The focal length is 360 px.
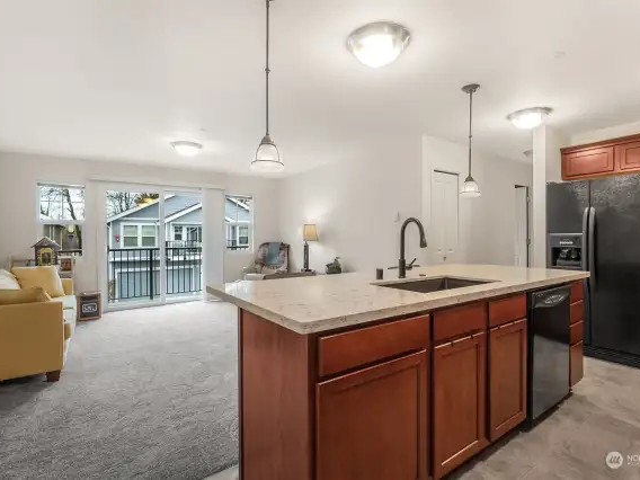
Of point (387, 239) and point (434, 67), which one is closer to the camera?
point (434, 67)

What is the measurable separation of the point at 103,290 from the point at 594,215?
262 inches

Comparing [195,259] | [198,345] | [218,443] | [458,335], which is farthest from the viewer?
[195,259]

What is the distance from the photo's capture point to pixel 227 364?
341cm

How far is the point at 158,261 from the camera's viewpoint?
6435mm

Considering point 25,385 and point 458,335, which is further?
point 25,385

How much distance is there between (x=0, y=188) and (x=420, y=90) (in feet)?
19.0

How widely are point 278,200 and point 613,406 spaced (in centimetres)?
621

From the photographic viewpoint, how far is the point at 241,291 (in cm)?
173

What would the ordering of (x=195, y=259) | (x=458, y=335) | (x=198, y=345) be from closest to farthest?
(x=458, y=335), (x=198, y=345), (x=195, y=259)

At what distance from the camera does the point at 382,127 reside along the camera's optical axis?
4151 millimetres

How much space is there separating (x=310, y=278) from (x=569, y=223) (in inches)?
111

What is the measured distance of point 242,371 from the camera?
1656 millimetres

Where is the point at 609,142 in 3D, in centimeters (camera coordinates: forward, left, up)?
(375, -308, 104)

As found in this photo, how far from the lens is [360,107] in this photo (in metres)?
3.48

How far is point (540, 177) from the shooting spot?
3954 millimetres

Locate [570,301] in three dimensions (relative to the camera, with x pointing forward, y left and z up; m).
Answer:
(2.46, -1.75, -0.43)

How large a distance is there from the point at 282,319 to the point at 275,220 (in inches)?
252

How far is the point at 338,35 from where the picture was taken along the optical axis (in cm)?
220

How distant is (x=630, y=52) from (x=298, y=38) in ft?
7.24

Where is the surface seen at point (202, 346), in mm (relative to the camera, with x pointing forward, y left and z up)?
(3987, 1291, -1170)

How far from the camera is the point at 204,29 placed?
85.5 inches
